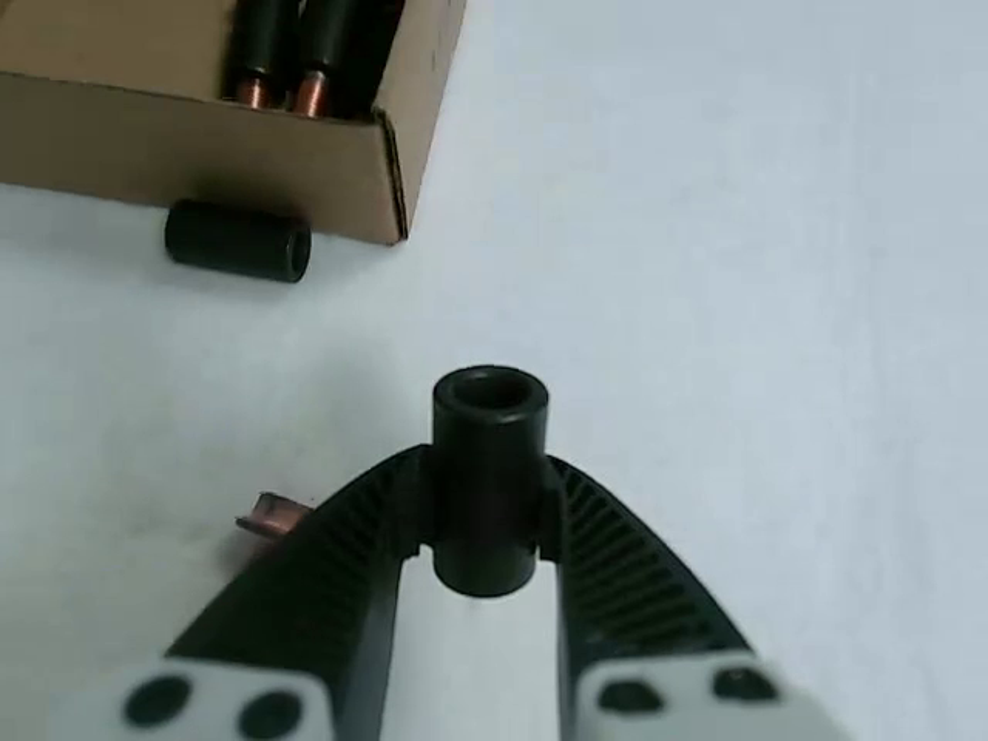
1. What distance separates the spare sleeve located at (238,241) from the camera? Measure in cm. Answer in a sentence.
The spare sleeve located at (238,241) is at a depth of 18.3 cm.
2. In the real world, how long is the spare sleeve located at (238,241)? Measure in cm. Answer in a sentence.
The actual length of the spare sleeve located at (238,241) is close to 3.7 cm.
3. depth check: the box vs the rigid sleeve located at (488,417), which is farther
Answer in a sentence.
Between the rigid sleeve located at (488,417) and the box, the one that lies farther from the camera is the box.
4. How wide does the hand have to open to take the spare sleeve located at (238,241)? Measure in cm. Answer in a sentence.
In reality, the spare sleeve located at (238,241) is 1.8 cm wide.
